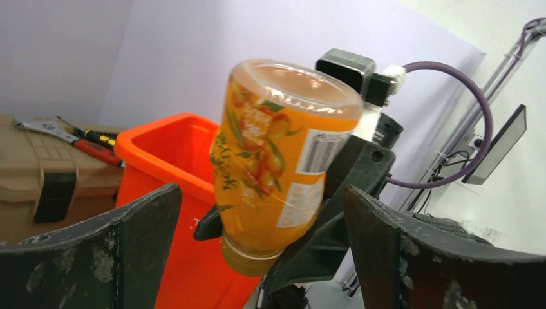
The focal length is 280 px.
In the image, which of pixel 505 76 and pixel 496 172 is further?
pixel 496 172

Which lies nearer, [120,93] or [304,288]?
[304,288]

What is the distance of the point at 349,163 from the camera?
0.652 feet

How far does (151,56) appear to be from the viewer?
85.4 centimetres

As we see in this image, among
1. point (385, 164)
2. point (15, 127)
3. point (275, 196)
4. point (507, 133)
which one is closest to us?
point (275, 196)

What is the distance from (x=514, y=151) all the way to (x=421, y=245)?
1130 mm

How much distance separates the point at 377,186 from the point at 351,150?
1.23 inches

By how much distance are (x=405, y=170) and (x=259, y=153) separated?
88.4cm

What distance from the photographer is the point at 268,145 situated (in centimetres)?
11.2

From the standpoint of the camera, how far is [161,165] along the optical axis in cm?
35.9

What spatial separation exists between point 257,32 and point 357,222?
79.1 centimetres

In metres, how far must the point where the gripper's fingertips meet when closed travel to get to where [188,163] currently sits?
0.521

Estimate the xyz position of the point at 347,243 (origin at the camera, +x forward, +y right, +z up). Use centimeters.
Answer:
(19.0, 5.2, -6.0)

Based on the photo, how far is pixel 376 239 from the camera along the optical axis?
3.94 inches

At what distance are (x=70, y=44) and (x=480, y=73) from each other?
1128 millimetres

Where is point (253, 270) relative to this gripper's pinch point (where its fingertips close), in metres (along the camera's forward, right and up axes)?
(0.002, -0.004, -0.045)

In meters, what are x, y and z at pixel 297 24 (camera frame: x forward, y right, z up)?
(0.792, 0.071, 0.376)

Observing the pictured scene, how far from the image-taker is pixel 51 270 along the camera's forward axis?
0.062m

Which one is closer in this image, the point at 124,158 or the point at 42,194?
the point at 124,158

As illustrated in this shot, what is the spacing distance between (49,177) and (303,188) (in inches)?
22.50

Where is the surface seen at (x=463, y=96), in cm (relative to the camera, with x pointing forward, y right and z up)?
(81.4, 56.5, 17.6)

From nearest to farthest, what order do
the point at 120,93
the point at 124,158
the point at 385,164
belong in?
the point at 385,164 < the point at 124,158 < the point at 120,93

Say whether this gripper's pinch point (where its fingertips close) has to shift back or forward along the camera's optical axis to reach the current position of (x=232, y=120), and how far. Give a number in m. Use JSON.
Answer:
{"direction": "back", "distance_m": 0.032}

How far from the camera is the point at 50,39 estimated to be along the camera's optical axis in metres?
0.644

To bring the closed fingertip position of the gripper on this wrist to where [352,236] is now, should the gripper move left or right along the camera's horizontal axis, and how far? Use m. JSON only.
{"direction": "right", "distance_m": 0.043}

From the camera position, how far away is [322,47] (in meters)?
0.801

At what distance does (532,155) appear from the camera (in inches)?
35.71
